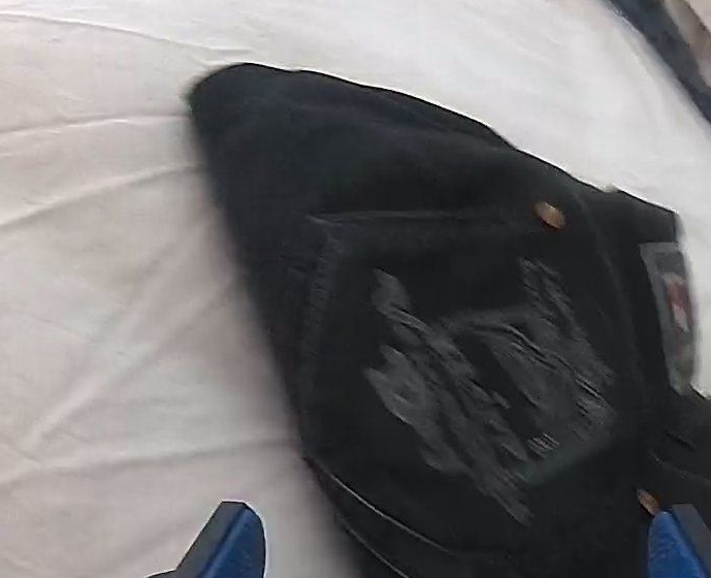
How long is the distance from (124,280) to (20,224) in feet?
0.104

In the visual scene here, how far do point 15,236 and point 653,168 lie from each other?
45.5 cm

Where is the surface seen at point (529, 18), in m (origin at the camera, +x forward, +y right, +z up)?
(0.506, 0.143, 0.239)

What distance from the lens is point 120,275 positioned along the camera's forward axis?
0.154m

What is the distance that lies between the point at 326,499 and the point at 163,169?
4.11 inches

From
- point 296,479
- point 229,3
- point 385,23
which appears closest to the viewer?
point 296,479

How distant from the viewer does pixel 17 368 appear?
0.126m

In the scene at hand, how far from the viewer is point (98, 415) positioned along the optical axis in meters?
0.131

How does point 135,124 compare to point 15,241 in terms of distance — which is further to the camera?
point 135,124

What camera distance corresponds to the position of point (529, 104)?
1.222ft

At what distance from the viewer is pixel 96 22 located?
0.660ft

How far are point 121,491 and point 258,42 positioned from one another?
187mm

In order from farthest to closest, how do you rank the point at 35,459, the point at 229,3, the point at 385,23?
the point at 385,23 → the point at 229,3 → the point at 35,459

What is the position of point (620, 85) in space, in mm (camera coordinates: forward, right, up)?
(553, 246, 201)

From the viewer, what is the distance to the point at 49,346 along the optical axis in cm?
13.3

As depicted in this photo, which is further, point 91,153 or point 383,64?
point 383,64

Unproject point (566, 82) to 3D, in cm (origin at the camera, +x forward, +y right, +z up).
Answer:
(44.7, 15.4, 16.0)

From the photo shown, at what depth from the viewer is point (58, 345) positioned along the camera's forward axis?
0.134m

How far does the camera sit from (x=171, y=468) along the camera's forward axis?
0.439 feet

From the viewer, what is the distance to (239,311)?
0.168m

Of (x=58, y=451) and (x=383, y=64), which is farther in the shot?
(x=383, y=64)

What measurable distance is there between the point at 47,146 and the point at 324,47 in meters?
0.147

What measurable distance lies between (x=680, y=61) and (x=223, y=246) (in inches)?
42.54
